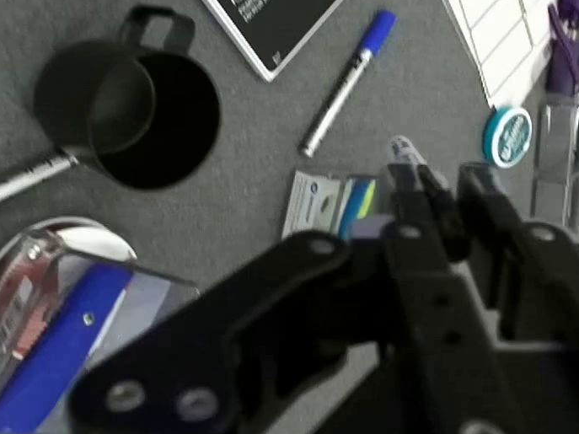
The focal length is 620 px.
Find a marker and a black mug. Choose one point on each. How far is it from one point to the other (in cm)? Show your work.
Marker: pixel (376, 35), depth ≈ 57.8 cm
Black mug: pixel (125, 94), depth ≈ 41.4 cm
Offset across the image ≈ 19.2 cm
Depth offset = 57.8 − 41.4 = 16.4 cm
Total distance = √(offset across the image² + depth offset²) = √(19.2² + 16.4²) = 25.3 cm
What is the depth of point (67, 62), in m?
0.38
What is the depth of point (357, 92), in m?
0.59
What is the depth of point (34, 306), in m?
0.37
